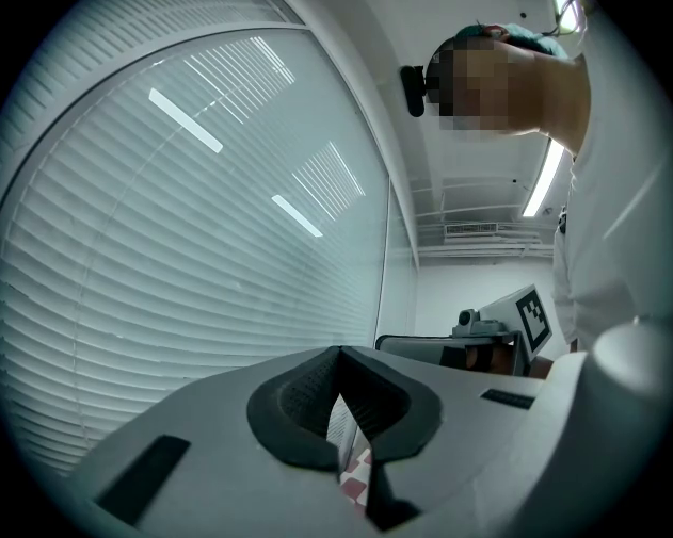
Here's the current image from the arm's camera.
Prompt: More than 240 inches between the camera and the spot at <429, 270>?
Response: no

Prompt: More than 60 inches between the camera and the spot at <465, 262>?
Response: yes

Prompt: More than 35 inches between the camera and the spot at <306, 202>?
Response: no

Prompt: More than 5 inches between the camera and the spot at <265, 132>?
Response: yes

Prompt: More than 13 inches between the camera and the spot at <345, 197>?
Response: yes

Prompt: More than 11 inches between the camera and the spot at <361, 315>?
Response: yes

Prompt: In the actual world, the spot at <265, 132> is how far from the spot at <306, 202> (inches)?
Response: about 7.5 inches

Prompt: Quick one: depth of the spot at <253, 360> (inches)?
Response: about 10.2 inches

